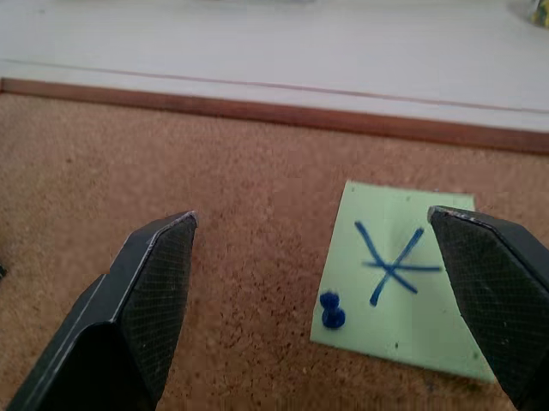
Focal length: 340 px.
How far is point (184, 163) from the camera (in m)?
0.179
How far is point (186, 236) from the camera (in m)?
0.095
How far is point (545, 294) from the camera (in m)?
0.060
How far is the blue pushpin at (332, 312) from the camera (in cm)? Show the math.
True size ≈ 1.3 cm
Endpoints: (331, 291), (334, 329)
Size in the image = √((334 − 331)² + (329 − 291)²) = 38 px
Depth = focal length × true size ÷ size in the image = 340 × 1.3 ÷ 38 = 11.6 cm
